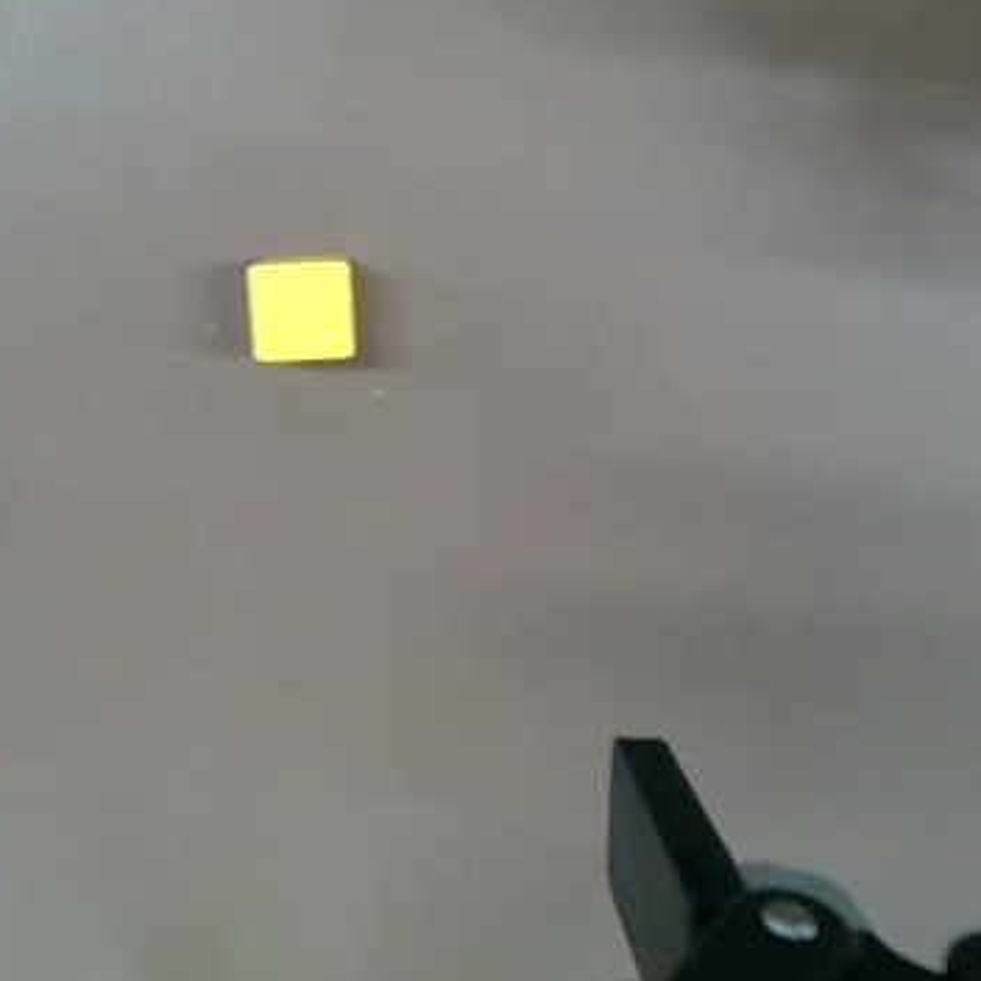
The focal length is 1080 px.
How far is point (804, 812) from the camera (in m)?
0.638
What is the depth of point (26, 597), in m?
0.624
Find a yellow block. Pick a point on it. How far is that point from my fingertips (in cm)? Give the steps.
Where the fingertips would meet: pixel (303, 764), depth ≈ 16.4 cm
Yellow block: pixel (302, 296), depth ≈ 54.2 cm
Forward = object depth - fingertip depth = 54.2 - 16.4 = 37.8 cm
Right of the fingertips ≈ -2.6 cm
Down from the fingertips ≈ -9.8 cm
Distance = √(forward² + right² + down²) = √(37.8² + (-2.6)² + (-9.8)²) = 39.1 cm
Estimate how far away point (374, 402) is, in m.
0.600
